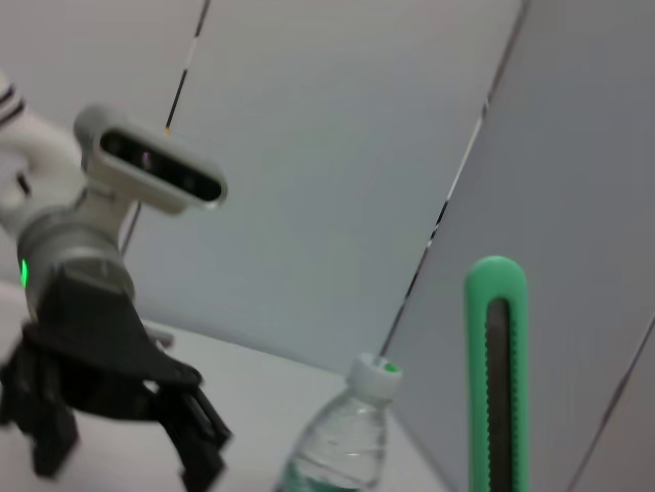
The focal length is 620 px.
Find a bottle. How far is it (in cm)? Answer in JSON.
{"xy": [338, 456], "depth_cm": 38.2}
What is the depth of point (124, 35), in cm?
75.5
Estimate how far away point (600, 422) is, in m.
0.559
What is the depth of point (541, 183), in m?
0.740
